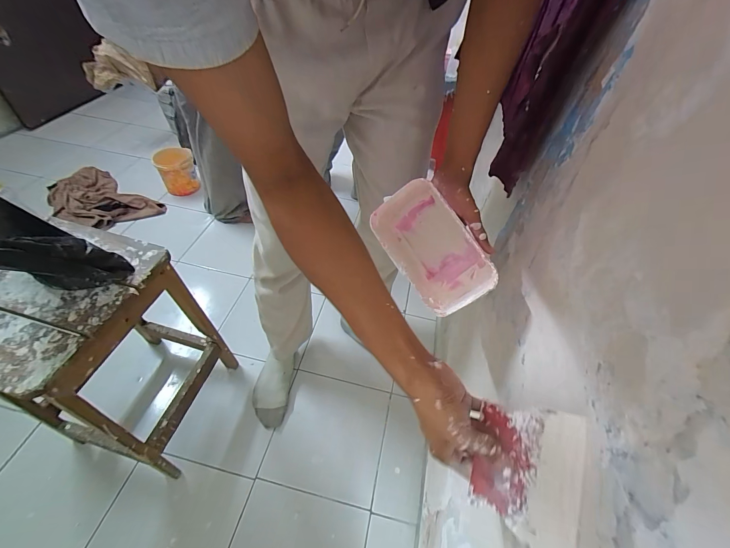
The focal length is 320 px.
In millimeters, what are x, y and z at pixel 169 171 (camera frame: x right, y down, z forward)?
(-874, -460, 1444)

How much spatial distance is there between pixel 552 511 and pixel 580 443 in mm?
65

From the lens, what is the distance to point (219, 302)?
4.688 feet

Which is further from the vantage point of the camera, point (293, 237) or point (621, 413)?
point (293, 237)

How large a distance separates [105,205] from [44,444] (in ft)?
3.390

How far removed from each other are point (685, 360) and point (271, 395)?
0.904 meters

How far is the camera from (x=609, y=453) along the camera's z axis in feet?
0.808

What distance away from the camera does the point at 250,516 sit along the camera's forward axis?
0.774 meters

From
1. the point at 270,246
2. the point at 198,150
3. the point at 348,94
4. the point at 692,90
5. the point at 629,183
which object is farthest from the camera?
the point at 198,150

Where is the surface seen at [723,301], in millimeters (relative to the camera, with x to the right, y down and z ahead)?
(210, 16, 189)

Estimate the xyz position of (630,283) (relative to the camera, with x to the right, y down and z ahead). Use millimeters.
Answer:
(218, 7, 264)

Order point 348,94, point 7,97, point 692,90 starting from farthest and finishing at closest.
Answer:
1. point 7,97
2. point 348,94
3. point 692,90

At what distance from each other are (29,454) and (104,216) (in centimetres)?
97.8

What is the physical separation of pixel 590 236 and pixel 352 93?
1.275ft

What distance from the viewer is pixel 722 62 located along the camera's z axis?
0.222 meters

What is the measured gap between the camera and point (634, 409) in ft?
0.768

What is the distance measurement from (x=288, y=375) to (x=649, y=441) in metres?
0.874

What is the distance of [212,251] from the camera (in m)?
1.471

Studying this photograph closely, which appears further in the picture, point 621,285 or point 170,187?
point 170,187

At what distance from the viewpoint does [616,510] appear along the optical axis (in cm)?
23.0

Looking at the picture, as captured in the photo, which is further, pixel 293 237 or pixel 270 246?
pixel 270 246

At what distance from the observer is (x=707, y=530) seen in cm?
17.2

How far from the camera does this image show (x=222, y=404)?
39.53 inches
